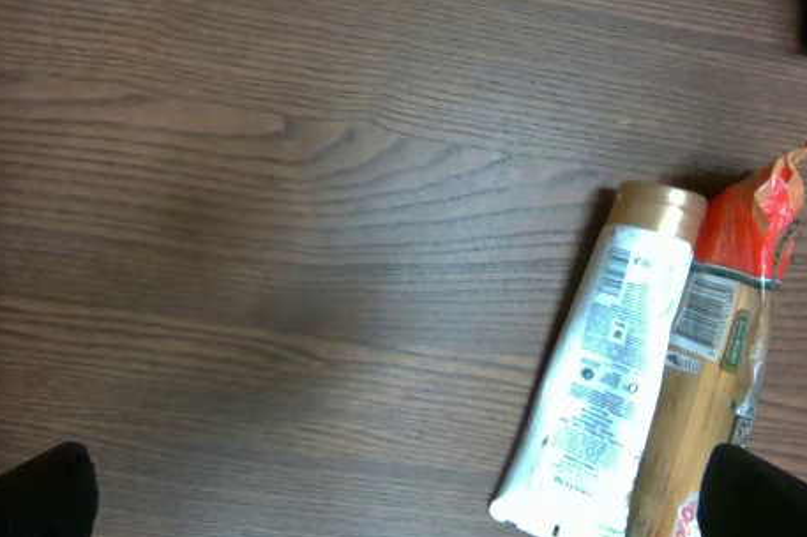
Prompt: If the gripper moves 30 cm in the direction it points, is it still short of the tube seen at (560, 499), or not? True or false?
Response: false

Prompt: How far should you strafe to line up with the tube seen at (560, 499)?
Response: 0.099 m right

